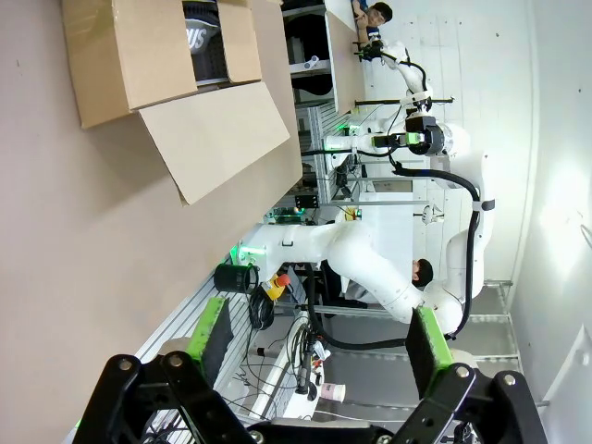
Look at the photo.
[INFO] depth to the spot at (347, 391): 9.2 feet.
[INFO] depth to the spot at (514, 249): 10.5 feet.
[INFO] depth to the spot at (296, 325): 3.8 feet.
[INFO] depth to the spot at (447, 108): 9.6 feet.
[INFO] depth to the spot at (430, 49): 9.0 feet.
